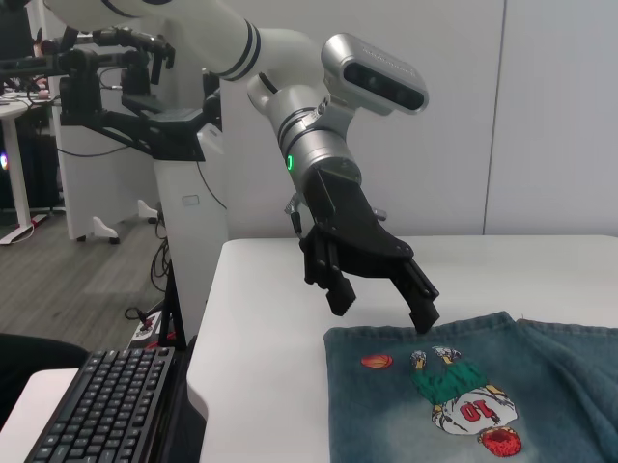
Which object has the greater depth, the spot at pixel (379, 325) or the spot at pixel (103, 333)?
spot at pixel (103, 333)

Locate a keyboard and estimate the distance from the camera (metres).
(106, 404), 0.819 m

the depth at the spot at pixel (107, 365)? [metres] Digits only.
0.925

